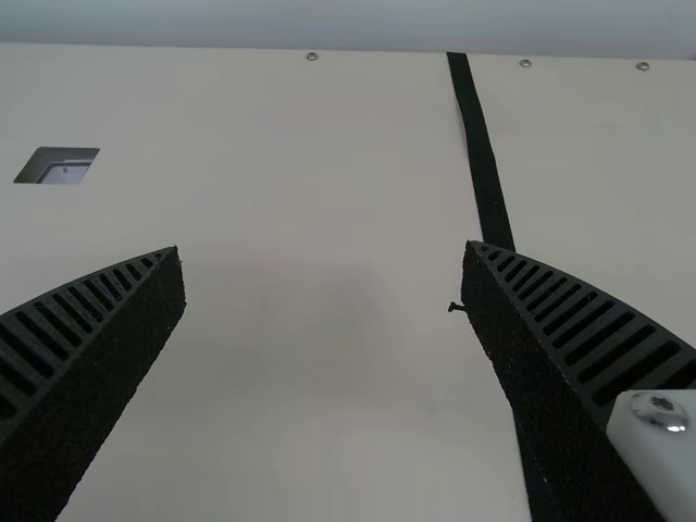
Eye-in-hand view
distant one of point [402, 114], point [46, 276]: point [402, 114]
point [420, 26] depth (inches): 21
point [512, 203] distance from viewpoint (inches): 15
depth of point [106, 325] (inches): 3
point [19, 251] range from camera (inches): 13
